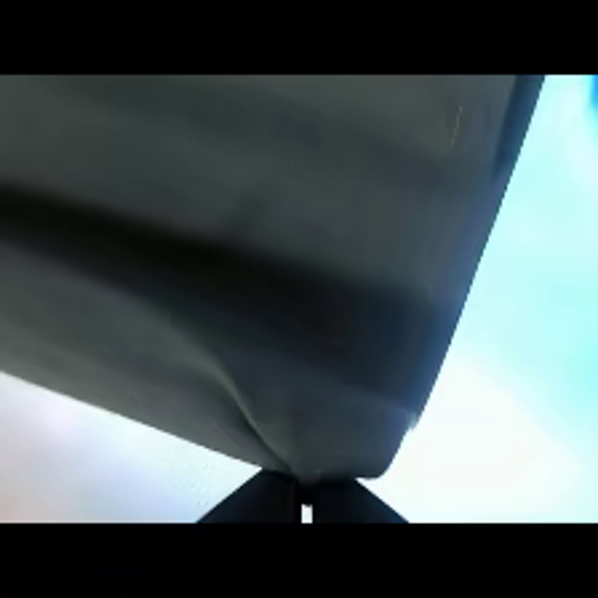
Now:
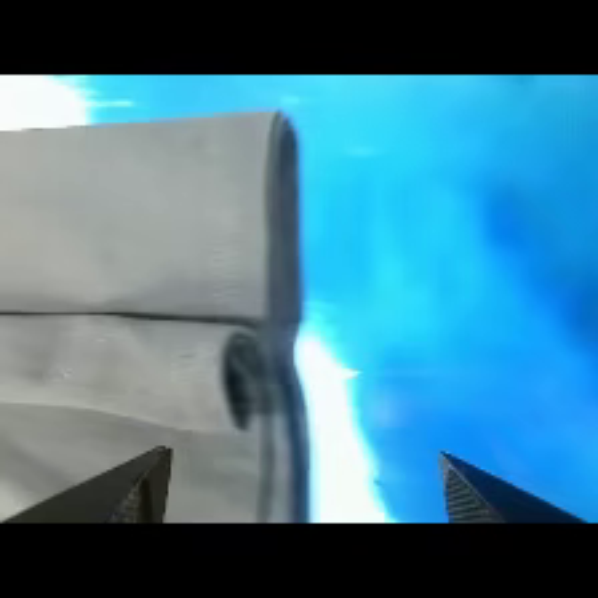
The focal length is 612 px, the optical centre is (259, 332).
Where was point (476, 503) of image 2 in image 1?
on the gripper
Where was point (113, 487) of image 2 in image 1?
on the gripper
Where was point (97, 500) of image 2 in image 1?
on the gripper
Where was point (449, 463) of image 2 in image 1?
on the gripper
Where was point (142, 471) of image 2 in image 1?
on the gripper
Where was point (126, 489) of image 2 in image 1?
on the gripper
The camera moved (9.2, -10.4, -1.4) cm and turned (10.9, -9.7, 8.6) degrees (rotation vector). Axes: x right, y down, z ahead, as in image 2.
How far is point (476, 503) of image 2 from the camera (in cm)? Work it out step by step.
Match in image 1: it moves with the camera, so can't triangulate
Depth ≈ 13.6 cm
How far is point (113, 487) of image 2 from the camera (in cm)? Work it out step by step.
Match in image 1: it moves with the camera, so can't triangulate
Depth ≈ 13.3 cm
